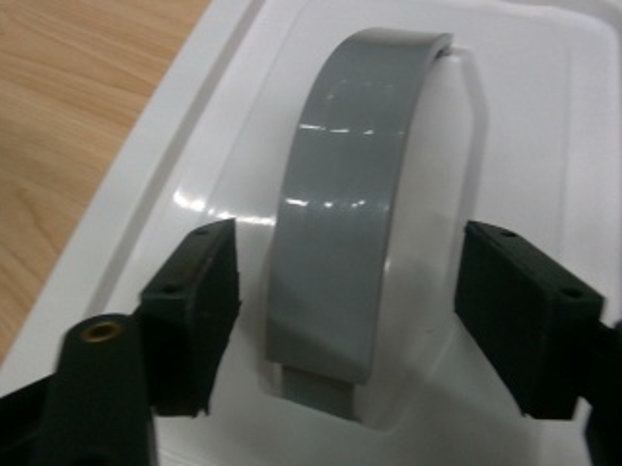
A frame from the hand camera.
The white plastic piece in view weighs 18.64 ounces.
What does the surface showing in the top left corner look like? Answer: It is a light brown surface with a wood grain.
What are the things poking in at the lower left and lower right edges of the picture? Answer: They are the black fingers of a gripper.
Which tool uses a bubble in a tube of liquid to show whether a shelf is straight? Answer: a spirit level
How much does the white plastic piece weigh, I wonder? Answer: 18.64 ounces
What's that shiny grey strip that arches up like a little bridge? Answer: a handle
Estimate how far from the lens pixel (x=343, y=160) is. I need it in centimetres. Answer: About 8.8 centimetres
